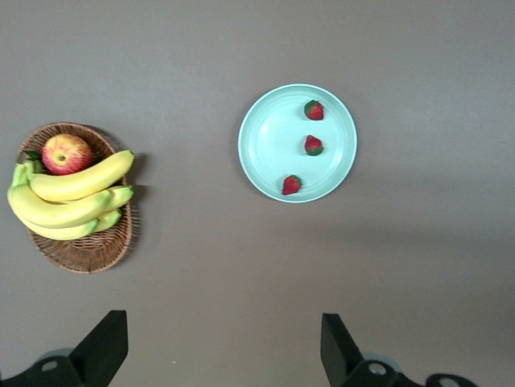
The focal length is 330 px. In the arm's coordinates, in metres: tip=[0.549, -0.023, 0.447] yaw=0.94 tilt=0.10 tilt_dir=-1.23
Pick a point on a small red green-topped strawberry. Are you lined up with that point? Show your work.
Small red green-topped strawberry: pixel (314, 110)
Where the gripper would land: (254, 199)
Gap right in the picture ≈ 0.100 m
Gap up in the picture ≈ 0.153 m
Picture right, in the arm's axes = (cos(yaw), sin(yaw)) = (cos(0.94), sin(0.94)) = (0.590, 0.808)
Picture up, in the arm's axes = (-sin(yaw), cos(yaw)) = (-0.808, 0.590)
Move = gap right * picture right + gap up * picture up = 0.100 * (0.590, 0.808) + 0.153 * (-0.808, 0.590) = (-0.065, 0.171) m
New position = tip + move = (0.549, -0.023) + (-0.065, 0.171) = (0.484, 0.148) m
Length of the move = sqrt((-0.065)^2 + 0.171^2) = 0.183 m
Lined up (within 0.02 m)? 0.183 >= 0.02, so no
